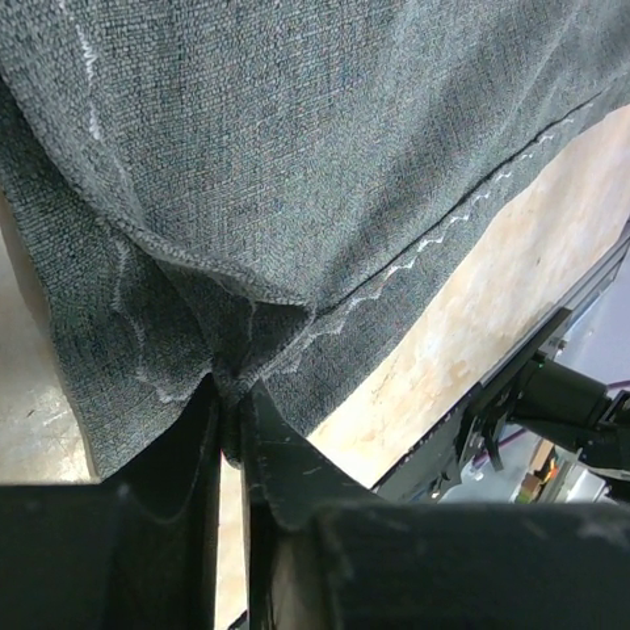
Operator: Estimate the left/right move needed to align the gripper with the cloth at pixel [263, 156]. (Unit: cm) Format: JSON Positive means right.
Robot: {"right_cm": 0.8}
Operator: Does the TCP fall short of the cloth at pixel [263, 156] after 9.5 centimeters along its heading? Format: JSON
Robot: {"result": false}
